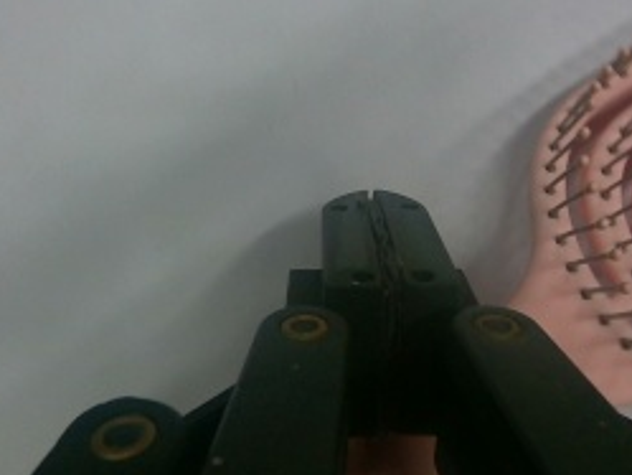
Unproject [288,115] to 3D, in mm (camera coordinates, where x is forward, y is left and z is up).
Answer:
(123, 6, 27)

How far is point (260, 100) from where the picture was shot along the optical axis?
0.12 meters

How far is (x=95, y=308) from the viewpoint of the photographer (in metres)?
0.12

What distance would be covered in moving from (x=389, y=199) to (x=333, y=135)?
2.0 cm

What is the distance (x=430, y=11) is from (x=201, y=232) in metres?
0.07

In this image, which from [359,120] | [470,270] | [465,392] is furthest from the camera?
[359,120]

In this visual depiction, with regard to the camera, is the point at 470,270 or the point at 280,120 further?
the point at 280,120

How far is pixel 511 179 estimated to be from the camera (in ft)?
0.38

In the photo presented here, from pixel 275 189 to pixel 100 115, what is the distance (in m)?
0.05

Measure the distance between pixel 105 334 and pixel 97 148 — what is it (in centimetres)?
4.2

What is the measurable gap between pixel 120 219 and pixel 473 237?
0.249 ft

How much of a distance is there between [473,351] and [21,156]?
0.11 meters

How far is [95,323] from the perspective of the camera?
119 millimetres

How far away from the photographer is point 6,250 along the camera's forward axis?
124 mm

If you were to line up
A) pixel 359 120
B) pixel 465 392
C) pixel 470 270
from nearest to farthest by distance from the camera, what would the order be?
pixel 465 392 → pixel 470 270 → pixel 359 120

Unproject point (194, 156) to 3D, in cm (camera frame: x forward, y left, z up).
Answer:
(12.3, 2.7, 1.8)

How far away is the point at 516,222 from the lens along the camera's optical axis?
0.11 metres

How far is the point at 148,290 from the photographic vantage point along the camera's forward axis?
119mm

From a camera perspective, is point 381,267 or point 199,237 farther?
point 199,237

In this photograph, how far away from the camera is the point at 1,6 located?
13.6 centimetres

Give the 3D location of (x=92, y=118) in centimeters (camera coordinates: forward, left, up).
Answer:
(12.8, 5.2, 2.8)

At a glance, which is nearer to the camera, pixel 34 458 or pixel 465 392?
pixel 465 392

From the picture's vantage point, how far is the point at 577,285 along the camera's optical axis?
95 mm
